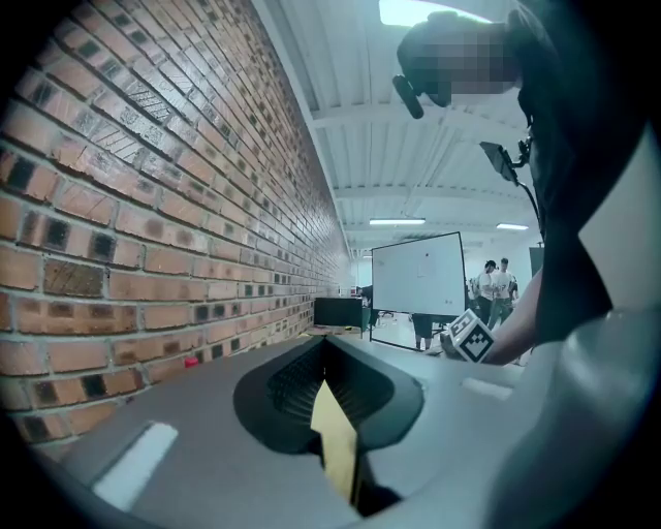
Estimate the true distance between the point at (450,298) and the whiteboard seen at (417,273).
=> roughly 0.41 m
I want the one farther from the camera, the whiteboard seen at (417,273) or the point at (450,298).
=> The whiteboard seen at (417,273), by depth.
What's the camera's distance to the point at (247,213)?
=> 0.52 m from the camera.
How much further away from here is the point at (440,279) than the point at (235,200)?
=> It's 0.85 m deeper.
Is the point at (467,261) at a shallower depth than the point at (242,210)?
=> no
From the camera, how far is the point at (354,219)?
=> Estimated at 3.64 m.
